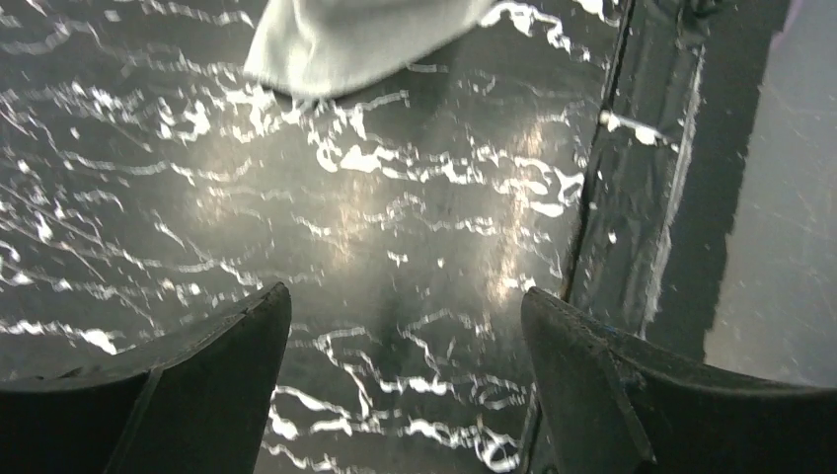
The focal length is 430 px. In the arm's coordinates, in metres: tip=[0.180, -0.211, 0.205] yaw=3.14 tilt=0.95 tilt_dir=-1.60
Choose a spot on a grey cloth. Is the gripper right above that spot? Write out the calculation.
Grey cloth: pixel (330, 44)
Going straight down, the gripper lands at: (399, 280)
Gap right in the picture ≈ -0.057 m
Gap up in the picture ≈ 0.194 m
Picture right, in the arm's axes = (cos(yaw), sin(yaw)) = (cos(3.14), sin(3.14)) = (-1.000, 0.002)
Picture up, in the arm's axes = (-sin(yaw), cos(yaw)) = (-0.002, -1.000)
Move = gap right · picture right + gap up · picture up = -0.057 · (-1.000, 0.002) + 0.194 · (-0.002, -1.000) = (0.057, -0.194) m
Goal = tip + move = (0.180, -0.211) + (0.057, -0.194) = (0.237, -0.405) m
Distance to move = √(0.057² + (-0.194)²) = 0.202 m
Lined up (within 0.02 m)? 0.202 ≥ 0.02, so no
